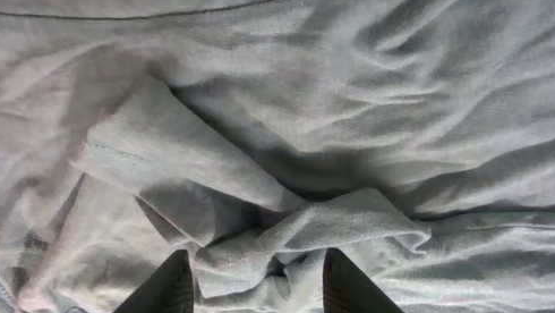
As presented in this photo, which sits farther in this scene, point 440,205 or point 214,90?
point 440,205

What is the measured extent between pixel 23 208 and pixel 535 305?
24.5cm

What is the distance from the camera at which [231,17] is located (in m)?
0.114

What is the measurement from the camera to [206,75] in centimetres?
12.6

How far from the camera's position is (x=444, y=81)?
123 millimetres

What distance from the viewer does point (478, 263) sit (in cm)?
16.9

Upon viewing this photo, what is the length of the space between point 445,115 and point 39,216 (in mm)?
180

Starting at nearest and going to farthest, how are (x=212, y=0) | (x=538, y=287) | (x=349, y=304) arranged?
(x=349, y=304) < (x=212, y=0) < (x=538, y=287)

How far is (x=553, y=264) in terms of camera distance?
0.168 meters

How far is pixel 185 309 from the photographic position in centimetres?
8.7

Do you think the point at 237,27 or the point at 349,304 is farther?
the point at 237,27

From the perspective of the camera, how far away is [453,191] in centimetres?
15.1

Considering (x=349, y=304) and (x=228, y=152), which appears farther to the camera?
(x=228, y=152)

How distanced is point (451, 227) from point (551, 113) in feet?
0.190

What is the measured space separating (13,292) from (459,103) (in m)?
0.235

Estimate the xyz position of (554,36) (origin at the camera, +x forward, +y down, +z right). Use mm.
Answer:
(114, -37, 85)

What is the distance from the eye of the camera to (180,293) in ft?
0.271

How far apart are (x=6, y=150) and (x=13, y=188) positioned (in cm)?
2.2

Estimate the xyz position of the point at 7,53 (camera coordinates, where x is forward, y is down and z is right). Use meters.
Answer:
(0.123, -0.036, -0.096)

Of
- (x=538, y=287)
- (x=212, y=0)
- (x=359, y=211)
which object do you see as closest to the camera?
(x=212, y=0)

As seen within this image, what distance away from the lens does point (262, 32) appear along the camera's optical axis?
0.116m

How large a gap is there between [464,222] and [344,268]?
0.331 ft

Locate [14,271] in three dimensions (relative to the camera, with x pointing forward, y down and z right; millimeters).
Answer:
(190, 61, -140)
